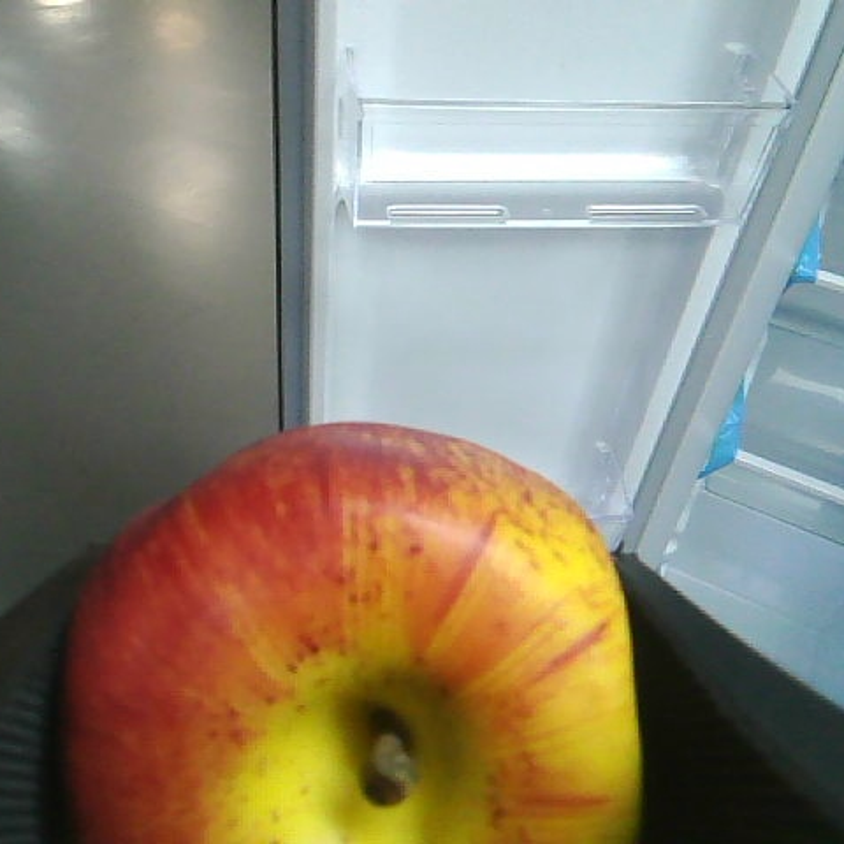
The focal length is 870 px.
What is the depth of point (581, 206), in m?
0.591
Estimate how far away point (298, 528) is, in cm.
8.8
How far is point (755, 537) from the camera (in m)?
1.362
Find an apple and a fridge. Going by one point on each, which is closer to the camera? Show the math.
Apple: pixel (357, 642), depth ≈ 8.7 cm
Fridge: pixel (607, 241), depth ≈ 68.8 cm
Compare the depths: 8.7 < 68.8
Closer to the camera: apple
